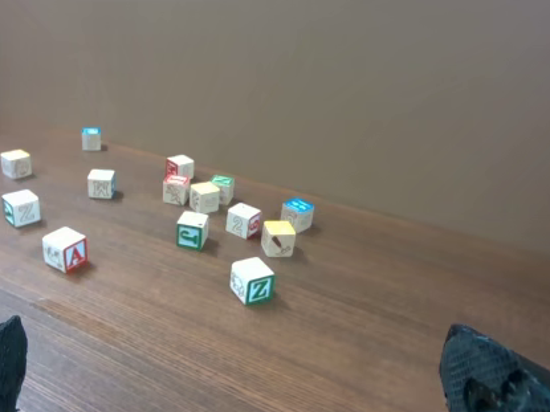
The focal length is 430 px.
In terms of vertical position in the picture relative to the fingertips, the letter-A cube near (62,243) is further up.
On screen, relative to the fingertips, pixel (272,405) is lower.
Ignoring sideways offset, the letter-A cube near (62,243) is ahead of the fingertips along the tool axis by 11 inches.
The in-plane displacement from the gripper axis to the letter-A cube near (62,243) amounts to 7 inches left and 6 inches down.
